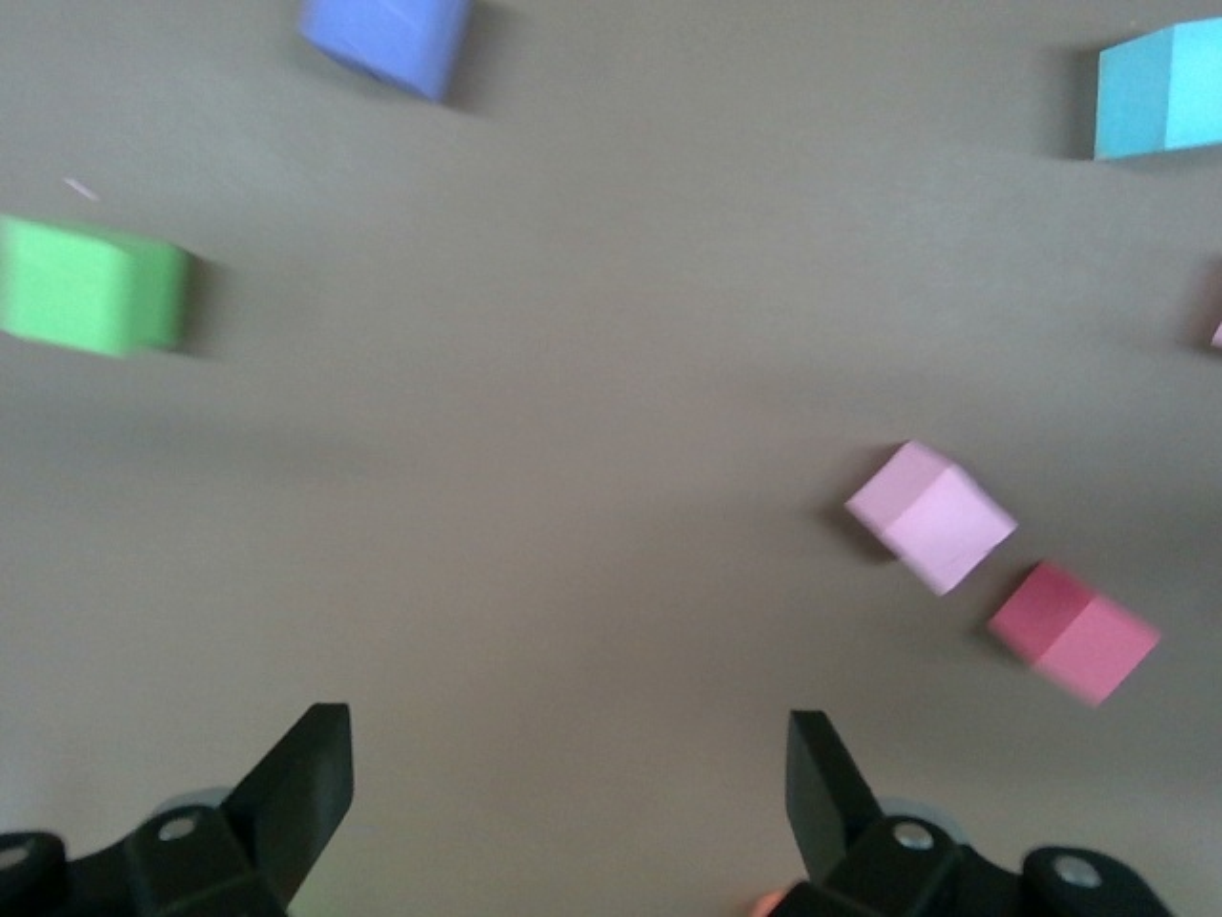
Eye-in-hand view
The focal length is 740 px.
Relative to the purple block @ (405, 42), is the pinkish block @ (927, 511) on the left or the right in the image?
right
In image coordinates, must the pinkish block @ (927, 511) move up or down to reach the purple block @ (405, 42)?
up
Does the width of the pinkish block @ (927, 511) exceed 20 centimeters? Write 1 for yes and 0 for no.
0
